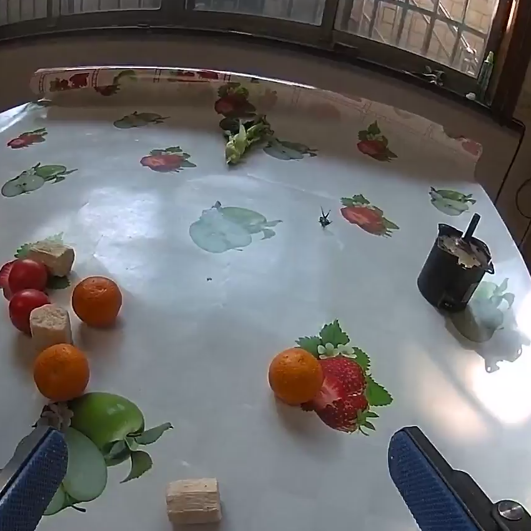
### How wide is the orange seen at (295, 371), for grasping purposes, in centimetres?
3.4 cm

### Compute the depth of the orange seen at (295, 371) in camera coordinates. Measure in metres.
About 0.231 m from the camera.

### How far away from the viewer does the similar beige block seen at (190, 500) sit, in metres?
It's roughly 0.173 m from the lens.

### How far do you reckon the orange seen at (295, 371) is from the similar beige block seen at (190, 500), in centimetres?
approx 10.0 cm

